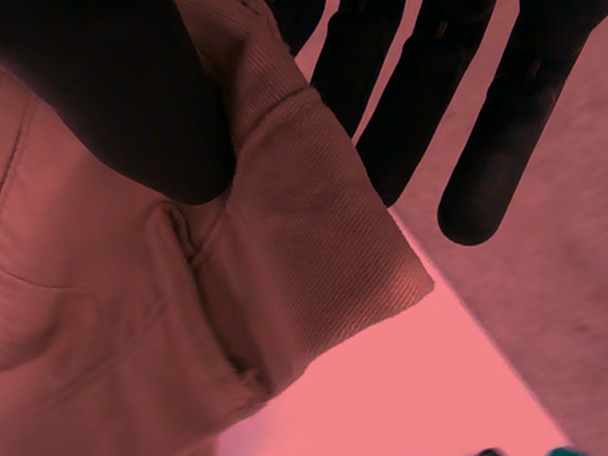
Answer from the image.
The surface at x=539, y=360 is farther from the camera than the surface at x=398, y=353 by one hundred twenty-five millimetres.
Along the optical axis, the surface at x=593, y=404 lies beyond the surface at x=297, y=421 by two hundred thirty-two millimetres.
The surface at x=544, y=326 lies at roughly six hundred seventy-six millimetres from the camera.
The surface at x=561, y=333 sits six hundred sixty-five millimetres from the camera.
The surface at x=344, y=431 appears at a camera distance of four hundred forty-nine millimetres.
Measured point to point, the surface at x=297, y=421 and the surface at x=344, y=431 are forty-eight millimetres apart.
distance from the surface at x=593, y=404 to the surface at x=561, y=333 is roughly ninety-six millimetres
